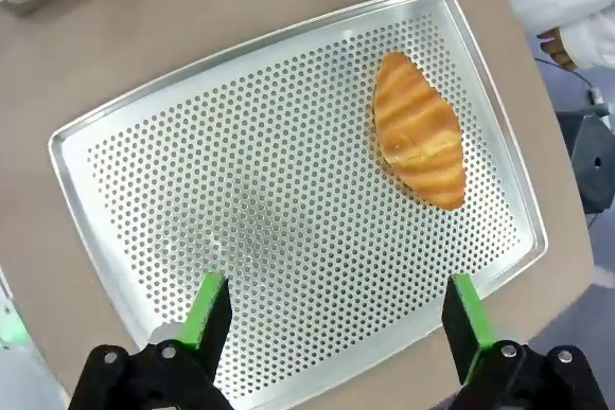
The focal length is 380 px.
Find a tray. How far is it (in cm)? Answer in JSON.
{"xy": [210, 185], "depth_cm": 30.5}
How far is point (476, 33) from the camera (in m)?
0.371
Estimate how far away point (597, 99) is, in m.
1.526
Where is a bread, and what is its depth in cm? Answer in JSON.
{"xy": [418, 129], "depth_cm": 30.1}
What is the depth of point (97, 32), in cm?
28.2
